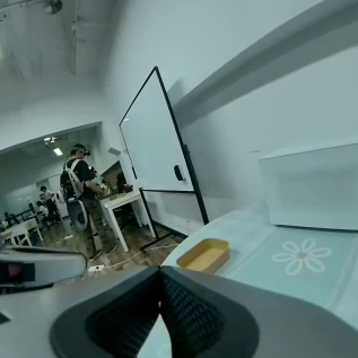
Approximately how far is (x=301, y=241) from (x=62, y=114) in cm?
327.3

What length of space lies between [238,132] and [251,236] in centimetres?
70.3

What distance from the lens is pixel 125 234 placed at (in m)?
3.04

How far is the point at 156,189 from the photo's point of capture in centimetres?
171.3

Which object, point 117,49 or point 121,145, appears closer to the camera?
point 117,49

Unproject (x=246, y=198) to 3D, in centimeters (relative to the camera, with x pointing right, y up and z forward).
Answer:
(48.1, -13.3, 116.9)

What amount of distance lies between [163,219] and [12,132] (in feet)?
9.41

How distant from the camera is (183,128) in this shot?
4.927 feet

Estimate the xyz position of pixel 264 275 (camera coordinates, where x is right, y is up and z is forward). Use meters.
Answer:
(0.223, -0.242, 0.378)

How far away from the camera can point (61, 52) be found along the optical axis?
203.7cm

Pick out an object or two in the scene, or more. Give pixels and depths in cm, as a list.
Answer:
- container (203, 255): 54.1 cm

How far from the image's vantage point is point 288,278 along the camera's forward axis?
0.34 metres

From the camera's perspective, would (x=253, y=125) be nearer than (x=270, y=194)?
No

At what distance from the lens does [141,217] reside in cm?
304.9

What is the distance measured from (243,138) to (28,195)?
601.7 centimetres

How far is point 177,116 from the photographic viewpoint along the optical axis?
60.07 inches

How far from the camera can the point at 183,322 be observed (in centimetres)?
7.6

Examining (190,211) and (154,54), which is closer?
(154,54)
